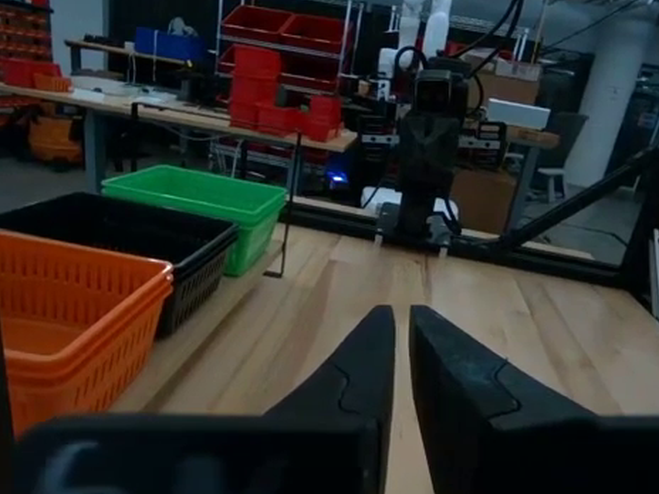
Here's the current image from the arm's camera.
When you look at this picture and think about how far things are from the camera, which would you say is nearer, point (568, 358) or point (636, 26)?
Point (568, 358) is closest.
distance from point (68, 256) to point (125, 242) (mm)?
Roughly 121 mm.
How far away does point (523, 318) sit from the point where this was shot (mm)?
It's roughly 567 mm from the lens.
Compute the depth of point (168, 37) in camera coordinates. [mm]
The depth is 3478 mm.
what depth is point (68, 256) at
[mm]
Maybe 318 mm.
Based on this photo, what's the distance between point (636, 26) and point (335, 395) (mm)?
Just about 5194 mm.
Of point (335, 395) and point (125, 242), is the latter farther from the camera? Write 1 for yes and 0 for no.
1
